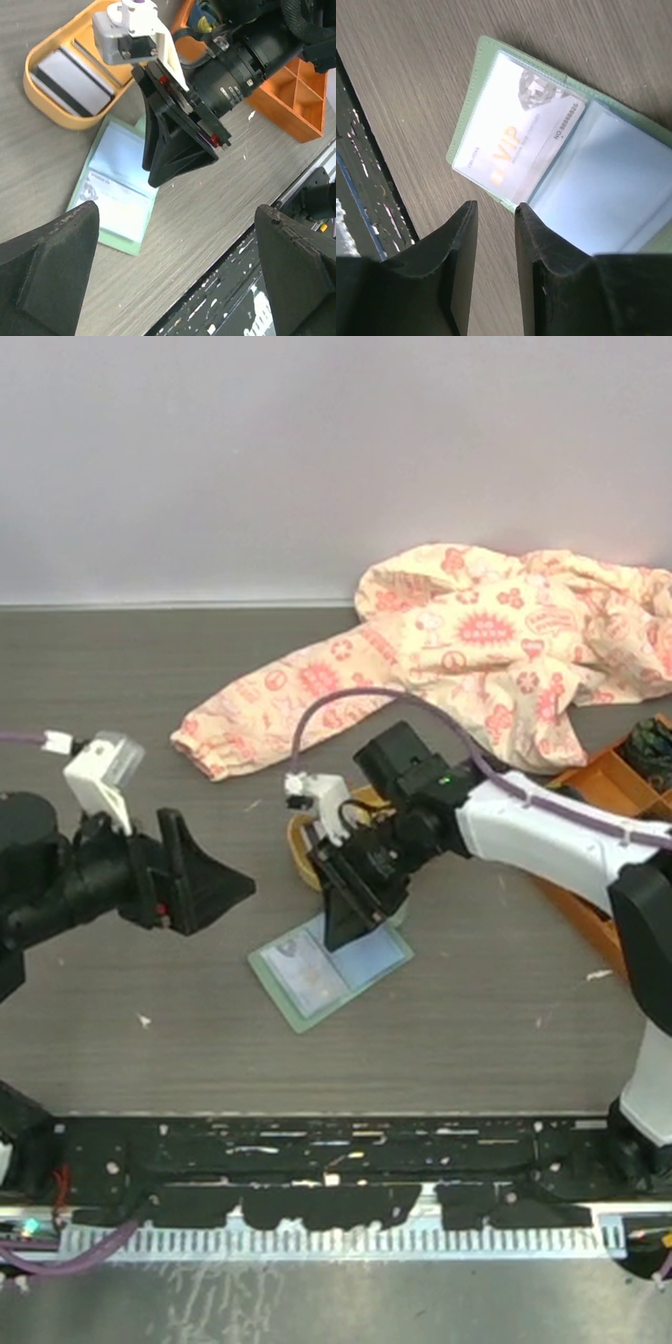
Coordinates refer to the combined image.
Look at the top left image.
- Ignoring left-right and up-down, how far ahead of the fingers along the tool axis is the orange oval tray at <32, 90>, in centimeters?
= 19.4
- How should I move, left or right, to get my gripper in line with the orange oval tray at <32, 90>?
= left
